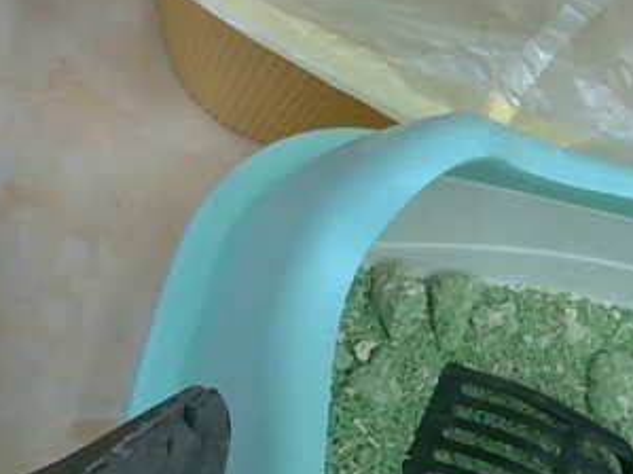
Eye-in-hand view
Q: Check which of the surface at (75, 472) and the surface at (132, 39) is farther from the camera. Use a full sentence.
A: Comparing the surface at (132, 39) and the surface at (75, 472), the more distant object is the surface at (132, 39).
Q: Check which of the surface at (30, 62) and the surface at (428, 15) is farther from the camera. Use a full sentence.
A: Comparing the surface at (428, 15) and the surface at (30, 62), the more distant object is the surface at (30, 62).
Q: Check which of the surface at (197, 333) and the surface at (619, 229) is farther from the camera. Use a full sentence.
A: Comparing the surface at (619, 229) and the surface at (197, 333), the more distant object is the surface at (619, 229).
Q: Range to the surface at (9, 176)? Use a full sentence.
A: Measured from the camera, the surface at (9, 176) is 40.4 cm away.
